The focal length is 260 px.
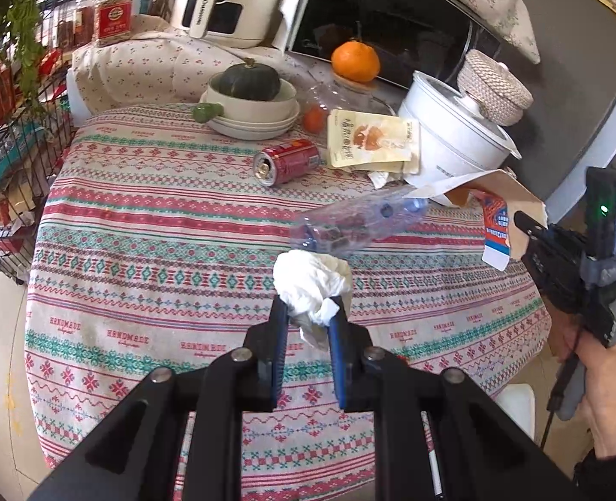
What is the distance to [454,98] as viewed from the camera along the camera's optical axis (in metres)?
0.36

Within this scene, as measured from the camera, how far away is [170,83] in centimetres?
39.3

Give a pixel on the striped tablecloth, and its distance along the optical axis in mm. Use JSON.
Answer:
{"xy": [146, 247], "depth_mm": 236}

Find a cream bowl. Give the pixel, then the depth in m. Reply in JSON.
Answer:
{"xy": [253, 106], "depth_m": 0.328}

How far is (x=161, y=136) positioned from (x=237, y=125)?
124 millimetres

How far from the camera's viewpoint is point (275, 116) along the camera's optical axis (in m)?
0.35

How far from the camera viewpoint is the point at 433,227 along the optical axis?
40.2 centimetres

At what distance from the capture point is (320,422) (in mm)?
196

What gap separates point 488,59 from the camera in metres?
0.32

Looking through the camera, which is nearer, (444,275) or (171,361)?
(171,361)

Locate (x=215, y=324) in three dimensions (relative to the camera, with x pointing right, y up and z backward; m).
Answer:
(-0.083, -0.067, -0.220)

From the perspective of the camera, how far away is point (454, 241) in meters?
0.40

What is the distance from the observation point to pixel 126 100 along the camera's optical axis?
390mm

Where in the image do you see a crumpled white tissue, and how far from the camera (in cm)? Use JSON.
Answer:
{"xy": [312, 286], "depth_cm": 12.5}

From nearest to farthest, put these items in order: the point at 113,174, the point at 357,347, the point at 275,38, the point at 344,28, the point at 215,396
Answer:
the point at 215,396, the point at 357,347, the point at 113,174, the point at 344,28, the point at 275,38

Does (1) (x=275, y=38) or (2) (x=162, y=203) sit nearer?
(2) (x=162, y=203)

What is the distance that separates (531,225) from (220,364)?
268mm

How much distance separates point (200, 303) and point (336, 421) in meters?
0.16

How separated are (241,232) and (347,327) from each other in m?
0.21

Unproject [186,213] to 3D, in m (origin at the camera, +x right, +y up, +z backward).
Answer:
(-0.138, 0.041, -0.276)
